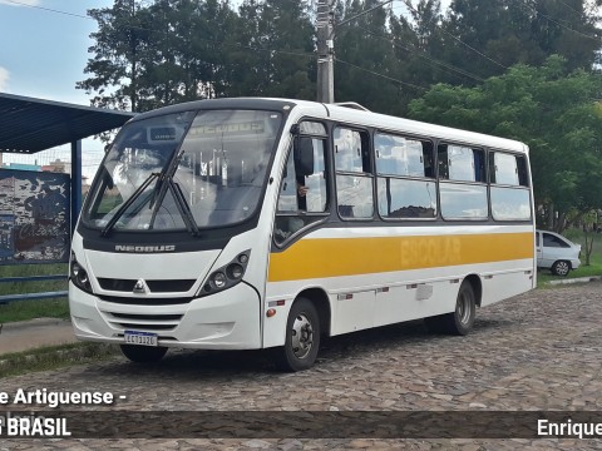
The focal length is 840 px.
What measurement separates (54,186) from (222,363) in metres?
5.30

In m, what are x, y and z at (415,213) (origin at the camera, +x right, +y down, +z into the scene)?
(1.61, -0.17, 11.84)

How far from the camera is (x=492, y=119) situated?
28904 millimetres

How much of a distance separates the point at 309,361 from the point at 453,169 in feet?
15.5

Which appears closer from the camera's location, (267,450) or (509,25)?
(267,450)

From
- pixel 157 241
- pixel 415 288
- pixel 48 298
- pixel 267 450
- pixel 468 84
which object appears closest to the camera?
pixel 267 450

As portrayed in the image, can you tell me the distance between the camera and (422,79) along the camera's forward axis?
158 feet

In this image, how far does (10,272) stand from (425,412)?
10259 mm

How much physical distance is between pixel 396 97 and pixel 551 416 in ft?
131

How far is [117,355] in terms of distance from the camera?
1095 centimetres

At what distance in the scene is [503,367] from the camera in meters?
10.1

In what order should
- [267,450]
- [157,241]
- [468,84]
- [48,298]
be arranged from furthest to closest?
[468,84]
[48,298]
[157,241]
[267,450]

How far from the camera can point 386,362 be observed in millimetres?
10425

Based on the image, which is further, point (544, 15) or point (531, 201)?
point (544, 15)

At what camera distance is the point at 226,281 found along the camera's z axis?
8509 millimetres

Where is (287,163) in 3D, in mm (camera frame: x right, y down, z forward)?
(-145, -683, 9233)

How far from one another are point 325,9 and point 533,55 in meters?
31.0

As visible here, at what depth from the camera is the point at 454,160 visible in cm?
1304

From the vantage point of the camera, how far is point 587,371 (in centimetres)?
982

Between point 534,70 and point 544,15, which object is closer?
point 534,70

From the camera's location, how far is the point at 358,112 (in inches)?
424

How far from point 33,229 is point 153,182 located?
201 inches

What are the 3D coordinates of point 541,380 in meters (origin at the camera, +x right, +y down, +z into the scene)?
(2.62, 1.69, 9.23)
